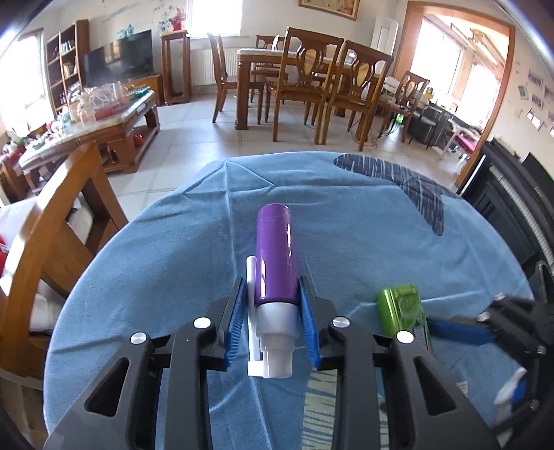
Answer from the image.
width (the purple bottle seen at [276, 291]) - 0.023m
the purple tube seen at [276, 263] span across - 0.023m
deeper of the purple tube seen at [276, 263] and the blue cloth seen at [364, 238] - the blue cloth
